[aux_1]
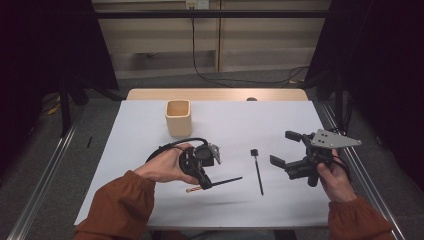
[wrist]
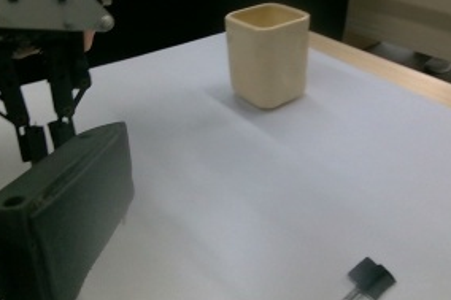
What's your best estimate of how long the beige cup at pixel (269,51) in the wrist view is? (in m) about 0.139 metres
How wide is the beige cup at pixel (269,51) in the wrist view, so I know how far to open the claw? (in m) about 0.097 metres
